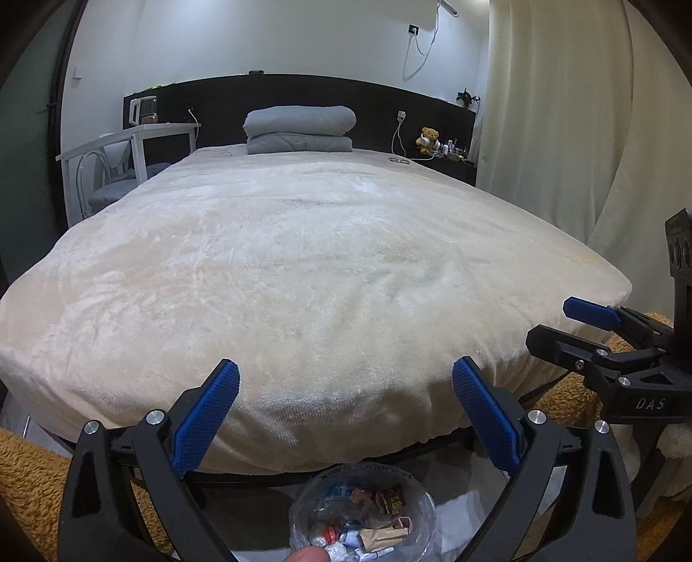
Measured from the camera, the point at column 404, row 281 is 31 cm away.
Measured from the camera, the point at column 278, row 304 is 25 cm away.
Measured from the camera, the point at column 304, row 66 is 148 cm away.
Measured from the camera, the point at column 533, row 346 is 12 cm away.
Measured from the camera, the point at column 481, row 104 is 184 cm away.
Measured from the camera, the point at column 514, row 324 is 27 cm away.
